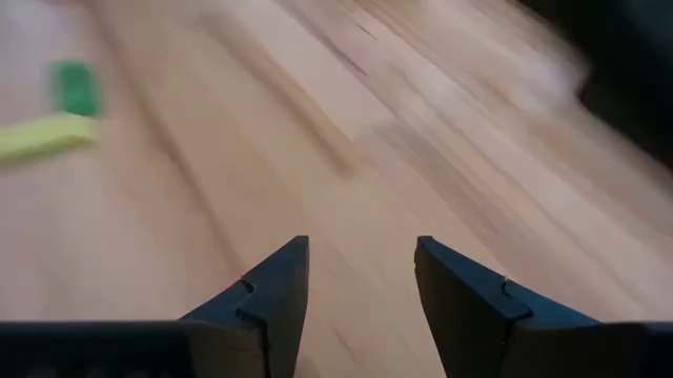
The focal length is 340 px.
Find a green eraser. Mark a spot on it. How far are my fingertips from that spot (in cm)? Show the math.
Where the fingertips would meet: pixel (367, 250), depth: about 10.9 cm
Green eraser: pixel (74, 78), depth: about 21.5 cm
Forward = object depth - fingertip depth = 21.5 - 10.9 = 10.6 cm
Right of the fingertips: about -17.6 cm
Down from the fingertips: about -9.1 cm
Distance = sqrt(forward^2 + right^2 + down^2) = sqrt(10.6^2 + (-17.6)^2 + (-9.1)^2) = 22.5 cm
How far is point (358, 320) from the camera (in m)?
0.152
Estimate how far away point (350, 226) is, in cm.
18.0
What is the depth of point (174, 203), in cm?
17.7
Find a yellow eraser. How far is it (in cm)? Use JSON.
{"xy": [47, 135], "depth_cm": 18.5}
